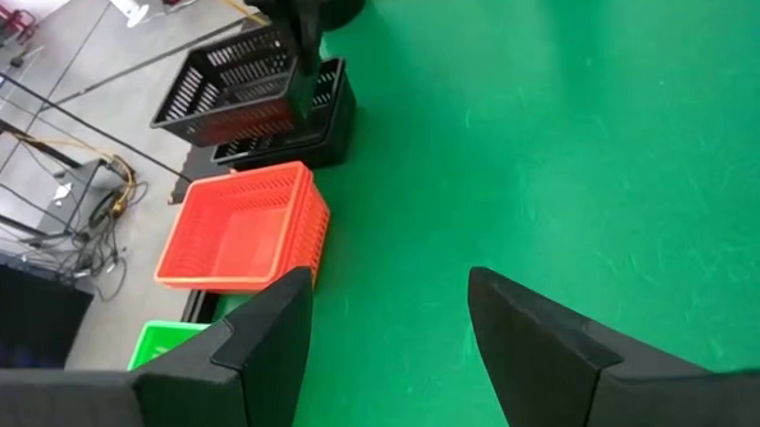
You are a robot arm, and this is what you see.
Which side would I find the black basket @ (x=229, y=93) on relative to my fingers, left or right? left
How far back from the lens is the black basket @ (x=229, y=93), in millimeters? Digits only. 483
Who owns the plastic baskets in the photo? The photo can't show who owns them, so I can't tell.
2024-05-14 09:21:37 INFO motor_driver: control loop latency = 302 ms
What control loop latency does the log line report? The log line reports a control loop latency of 302 ms.
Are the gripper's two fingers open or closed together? The two fingers are open, with a gap between them.
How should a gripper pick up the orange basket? Grip it gently by its rim.
